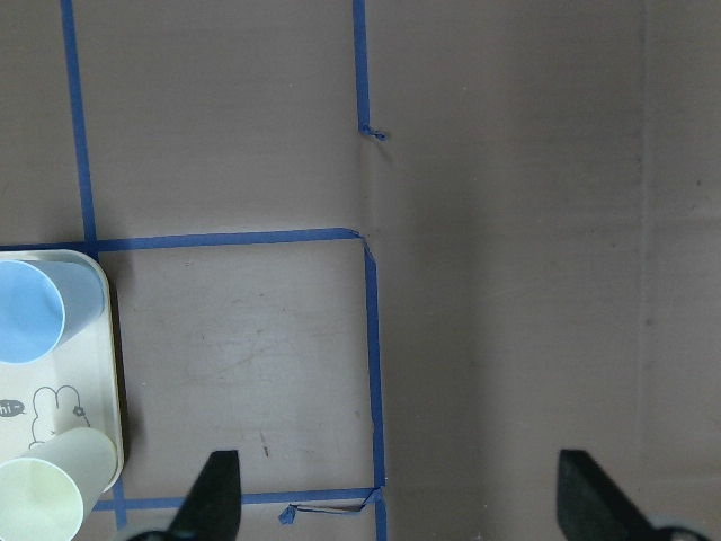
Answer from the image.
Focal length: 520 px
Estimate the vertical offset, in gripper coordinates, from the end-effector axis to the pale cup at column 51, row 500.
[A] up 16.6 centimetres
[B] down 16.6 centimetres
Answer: [B]
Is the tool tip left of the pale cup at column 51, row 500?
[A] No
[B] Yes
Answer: [A]
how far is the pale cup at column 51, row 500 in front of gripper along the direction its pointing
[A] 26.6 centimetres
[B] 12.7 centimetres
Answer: [A]
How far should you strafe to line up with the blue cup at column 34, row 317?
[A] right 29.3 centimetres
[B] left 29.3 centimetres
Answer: [B]
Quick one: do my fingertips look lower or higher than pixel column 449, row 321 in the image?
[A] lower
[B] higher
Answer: [A]
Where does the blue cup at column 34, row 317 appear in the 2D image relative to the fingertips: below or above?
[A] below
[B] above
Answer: [B]
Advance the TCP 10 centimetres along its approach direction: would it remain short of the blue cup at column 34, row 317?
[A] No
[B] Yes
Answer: [B]
